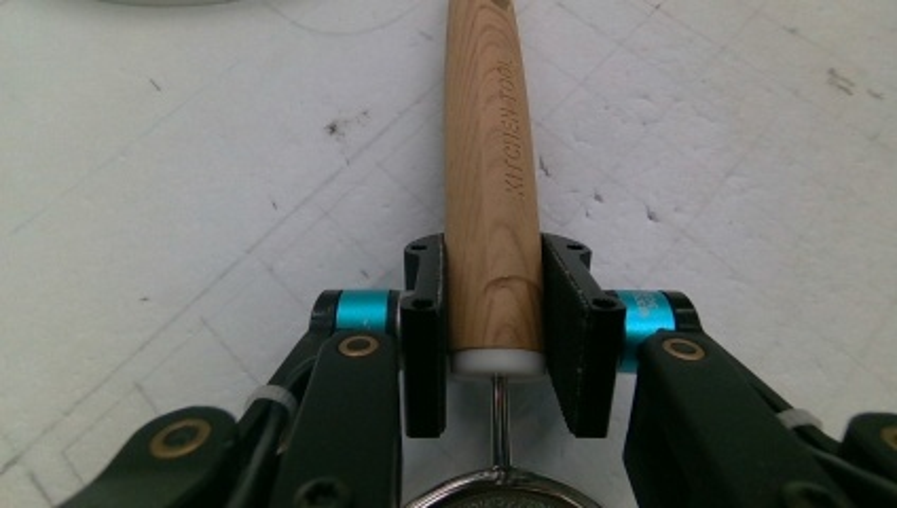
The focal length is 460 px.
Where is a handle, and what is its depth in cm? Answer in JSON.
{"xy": [493, 242], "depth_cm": 8.6}
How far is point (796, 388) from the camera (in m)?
0.105
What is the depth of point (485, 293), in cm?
8.3
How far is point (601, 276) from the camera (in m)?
0.115
